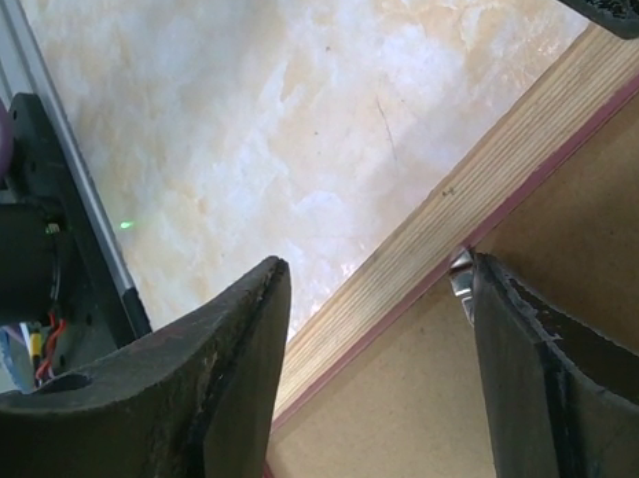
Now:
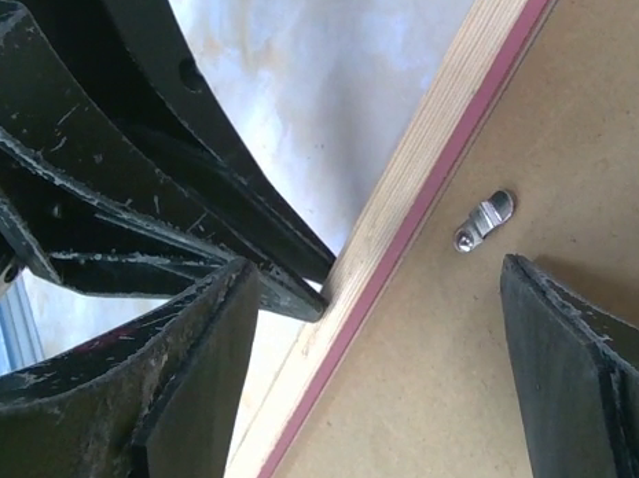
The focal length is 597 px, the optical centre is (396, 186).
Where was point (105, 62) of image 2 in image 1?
out of view
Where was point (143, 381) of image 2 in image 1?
on the gripper
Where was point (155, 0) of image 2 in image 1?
moved
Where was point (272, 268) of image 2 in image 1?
moved
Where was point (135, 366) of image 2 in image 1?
on the gripper
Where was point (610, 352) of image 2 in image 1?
on the gripper
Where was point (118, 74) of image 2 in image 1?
out of view
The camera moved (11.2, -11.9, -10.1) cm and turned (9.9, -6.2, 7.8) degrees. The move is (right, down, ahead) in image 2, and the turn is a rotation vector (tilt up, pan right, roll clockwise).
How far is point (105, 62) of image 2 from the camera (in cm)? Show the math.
Match in image 1: out of view, so can't triangulate
Depth by eye ≈ 14.3 cm
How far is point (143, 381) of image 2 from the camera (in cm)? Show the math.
Match in image 1: it moves with the camera, so can't triangulate
Depth by eye ≈ 8.0 cm
